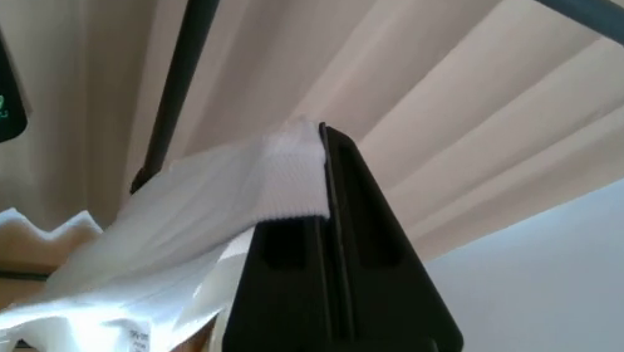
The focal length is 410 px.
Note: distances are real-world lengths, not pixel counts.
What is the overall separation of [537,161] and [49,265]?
124.3 centimetres

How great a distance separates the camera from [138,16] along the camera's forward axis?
0.50 m

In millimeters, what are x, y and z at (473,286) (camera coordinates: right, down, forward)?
(481, 327, 1272)

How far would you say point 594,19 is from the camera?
11.26 inches

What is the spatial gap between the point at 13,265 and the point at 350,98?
100.2 cm

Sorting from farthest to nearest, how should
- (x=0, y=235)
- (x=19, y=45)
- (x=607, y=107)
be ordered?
1. (x=0, y=235)
2. (x=607, y=107)
3. (x=19, y=45)

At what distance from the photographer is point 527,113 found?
74.2 centimetres

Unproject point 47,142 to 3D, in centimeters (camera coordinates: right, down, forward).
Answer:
(-51.2, -6.4, 75.4)

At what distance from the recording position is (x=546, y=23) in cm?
55.5

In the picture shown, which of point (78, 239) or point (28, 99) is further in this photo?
point (78, 239)

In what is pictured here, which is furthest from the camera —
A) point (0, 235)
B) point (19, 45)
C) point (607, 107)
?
point (0, 235)

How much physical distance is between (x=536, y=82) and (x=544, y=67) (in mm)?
35

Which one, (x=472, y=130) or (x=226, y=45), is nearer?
(x=226, y=45)

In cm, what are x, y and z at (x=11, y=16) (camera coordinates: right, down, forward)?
(-38.0, -20.1, 48.2)

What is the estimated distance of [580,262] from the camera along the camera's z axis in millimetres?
1012

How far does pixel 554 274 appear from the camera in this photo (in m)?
1.06

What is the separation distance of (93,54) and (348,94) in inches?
16.15

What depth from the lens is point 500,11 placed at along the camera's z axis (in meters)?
0.54

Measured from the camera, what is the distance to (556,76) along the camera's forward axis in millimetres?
654

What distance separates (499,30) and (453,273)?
950 millimetres

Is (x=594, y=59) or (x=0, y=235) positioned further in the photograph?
(x=0, y=235)

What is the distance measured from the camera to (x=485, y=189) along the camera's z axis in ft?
3.31

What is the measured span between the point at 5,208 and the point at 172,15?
86.5 cm
